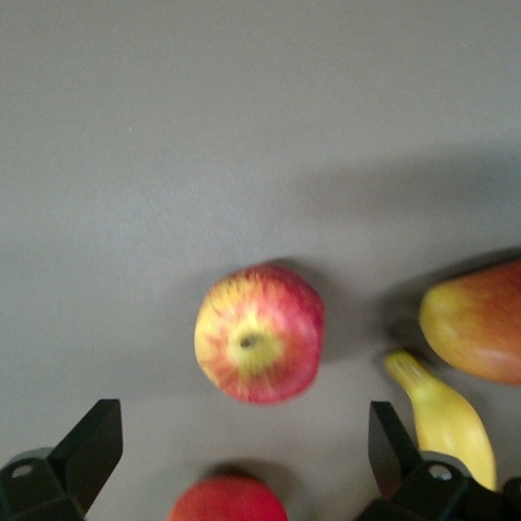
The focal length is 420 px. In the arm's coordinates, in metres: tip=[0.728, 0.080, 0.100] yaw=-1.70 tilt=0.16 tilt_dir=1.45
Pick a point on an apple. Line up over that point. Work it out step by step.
Apple: at (259, 325)
Where the gripper would land: (264, 383)
Offset right in the picture ≈ -0.002 m
Offset up in the picture ≈ 0.029 m
Picture right, in the arm's axes = (cos(yaw), sin(yaw)) = (cos(-1.70), sin(-1.70)) = (-0.129, -0.992)
Picture up, in the arm's axes = (-sin(yaw), cos(yaw)) = (0.992, -0.129)
Move = offset right * picture right + offset up * picture up = -0.002 * (-0.129, -0.992) + 0.029 * (0.992, -0.129) = (0.029, -0.002) m
Goal = tip + move = (0.728, 0.080) + (0.029, -0.002) = (0.757, 0.078) m
Length of the move = sqrt(0.029^2 + (-0.002)^2) = 0.029 m
Lined up to begin with (within 0.02 m)? 0.029 >= 0.02, so no
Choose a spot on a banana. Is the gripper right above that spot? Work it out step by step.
Banana: at (449, 428)
Where the gripper would land: (264, 383)
Offset right in the picture ≈ 0.098 m
Offset up in the picture ≈ -0.037 m
Picture right, in the arm's axes = (cos(yaw), sin(yaw)) = (cos(-1.70), sin(-1.70)) = (-0.129, -0.992)
Picture up, in the arm's axes = (-sin(yaw), cos(yaw)) = (0.992, -0.129)
Move = offset right * picture right + offset up * picture up = 0.098 * (-0.129, -0.992) + (-0.037) * (0.992, -0.129) = (-0.049, -0.092) m
Goal = tip + move = (0.728, 0.080) + (-0.049, -0.092) = (0.679, -0.012) m
Length of the move = sqrt((-0.049)^2 + (-0.092)^2) = 0.104 m
Lined up (within 0.02 m)? 0.104 >= 0.02, so no
